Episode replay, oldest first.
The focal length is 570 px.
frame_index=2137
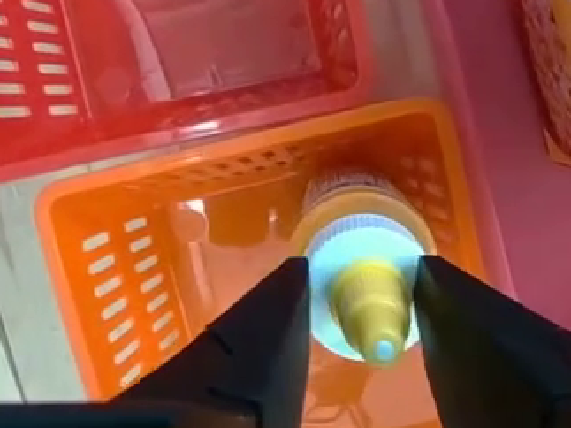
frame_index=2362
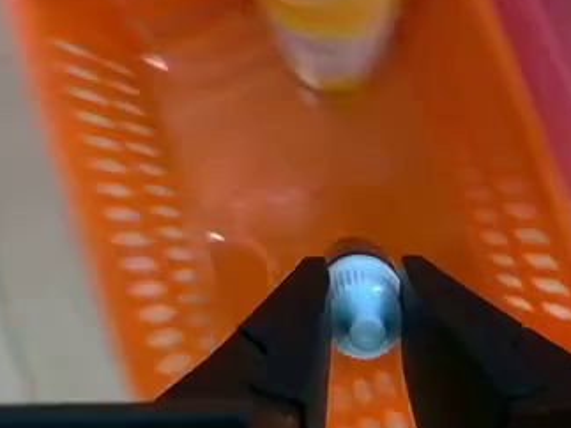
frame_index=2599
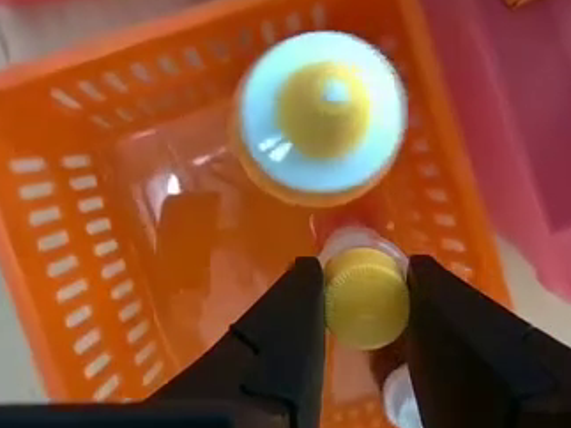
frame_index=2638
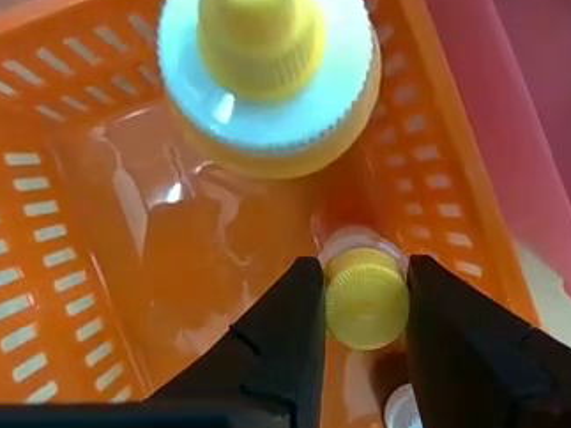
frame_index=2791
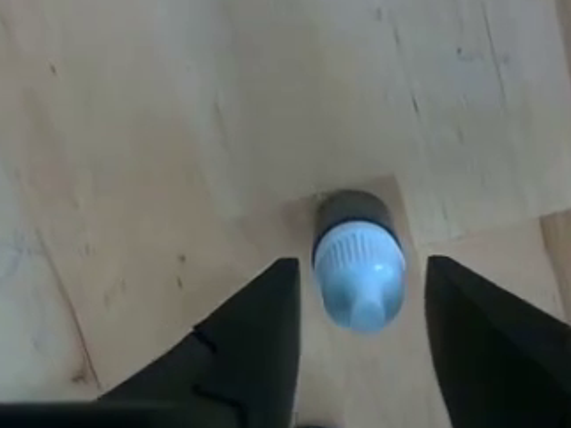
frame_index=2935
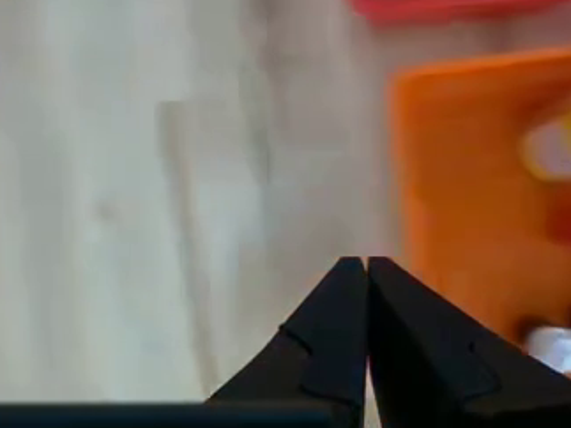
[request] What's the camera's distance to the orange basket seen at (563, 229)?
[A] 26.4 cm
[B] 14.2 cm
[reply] A
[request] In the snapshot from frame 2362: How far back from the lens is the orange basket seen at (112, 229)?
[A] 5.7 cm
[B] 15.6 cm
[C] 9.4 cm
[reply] B
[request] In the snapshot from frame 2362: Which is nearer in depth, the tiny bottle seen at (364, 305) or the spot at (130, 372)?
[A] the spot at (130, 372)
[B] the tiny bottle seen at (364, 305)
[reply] B
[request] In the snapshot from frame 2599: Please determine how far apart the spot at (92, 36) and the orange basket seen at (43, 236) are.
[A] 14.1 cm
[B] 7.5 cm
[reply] B
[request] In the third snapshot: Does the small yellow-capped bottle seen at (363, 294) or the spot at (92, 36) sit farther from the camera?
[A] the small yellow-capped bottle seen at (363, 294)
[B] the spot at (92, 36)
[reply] B
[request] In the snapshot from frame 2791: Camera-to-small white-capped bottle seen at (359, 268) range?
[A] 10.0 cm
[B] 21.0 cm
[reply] A
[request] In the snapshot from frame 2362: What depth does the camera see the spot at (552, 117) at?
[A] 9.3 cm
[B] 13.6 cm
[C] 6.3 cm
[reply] B
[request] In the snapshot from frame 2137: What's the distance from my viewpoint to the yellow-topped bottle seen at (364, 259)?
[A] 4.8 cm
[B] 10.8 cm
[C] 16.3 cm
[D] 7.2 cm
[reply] B
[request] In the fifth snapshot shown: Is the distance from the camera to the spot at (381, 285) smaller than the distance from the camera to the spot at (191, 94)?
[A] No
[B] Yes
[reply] B
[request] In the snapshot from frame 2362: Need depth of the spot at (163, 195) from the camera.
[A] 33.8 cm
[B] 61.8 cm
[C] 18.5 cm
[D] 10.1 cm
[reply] C
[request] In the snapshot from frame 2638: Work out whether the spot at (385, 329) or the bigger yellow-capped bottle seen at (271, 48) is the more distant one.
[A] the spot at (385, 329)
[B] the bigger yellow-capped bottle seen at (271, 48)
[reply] A
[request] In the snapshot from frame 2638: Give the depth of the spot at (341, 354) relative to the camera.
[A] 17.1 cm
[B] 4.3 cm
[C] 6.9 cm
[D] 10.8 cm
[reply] A
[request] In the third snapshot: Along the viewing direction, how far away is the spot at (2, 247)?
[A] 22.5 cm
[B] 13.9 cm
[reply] B
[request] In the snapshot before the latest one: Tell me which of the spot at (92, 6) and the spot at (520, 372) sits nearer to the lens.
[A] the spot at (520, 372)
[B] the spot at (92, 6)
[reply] A
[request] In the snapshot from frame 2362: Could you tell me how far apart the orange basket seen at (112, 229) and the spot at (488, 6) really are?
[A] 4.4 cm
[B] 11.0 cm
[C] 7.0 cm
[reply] B
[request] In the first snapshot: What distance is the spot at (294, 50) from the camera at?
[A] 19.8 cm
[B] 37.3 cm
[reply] A
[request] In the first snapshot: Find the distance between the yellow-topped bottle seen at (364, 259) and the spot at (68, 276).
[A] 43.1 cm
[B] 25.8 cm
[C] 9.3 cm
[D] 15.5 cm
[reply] C
